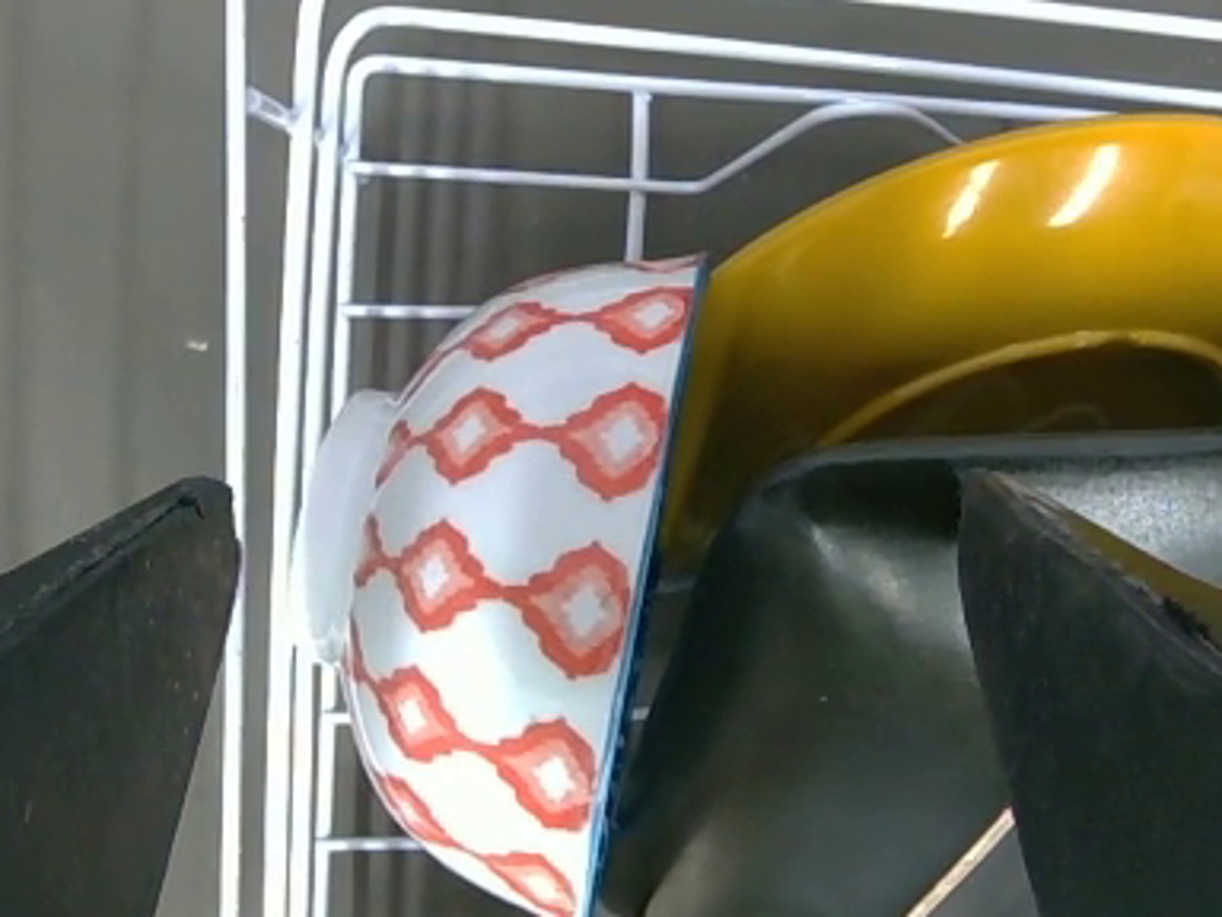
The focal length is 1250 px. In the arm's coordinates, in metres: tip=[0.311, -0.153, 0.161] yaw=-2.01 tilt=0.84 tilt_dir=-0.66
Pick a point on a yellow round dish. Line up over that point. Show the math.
Yellow round dish: at (1045, 262)
Spot straight below the gripper: (563, 483)
Offset right in the image ≈ 0.077 m
Offset up in the image ≈ 0.029 m
Image right, in the arm's axes = (cos(yaw), sin(yaw)) = (cos(-2.01), sin(-2.01)) = (-0.425, -0.905)
Image up, in the arm's axes = (-sin(yaw), cos(yaw)) = (0.905, -0.425)
Move = offset right × image right + offset up × image up = 0.077 × (-0.425, -0.905) + 0.029 × (0.905, -0.425) = (-0.006, -0.082) m
Target = tip + move = (0.311, -0.153) + (-0.006, -0.082) = (0.305, -0.235) m
Length of the move = √((-0.006)² + (-0.082)²) = 0.082 m
Lined up before the move (within 0.02 m)? 0.082 ≥ 0.02, so no
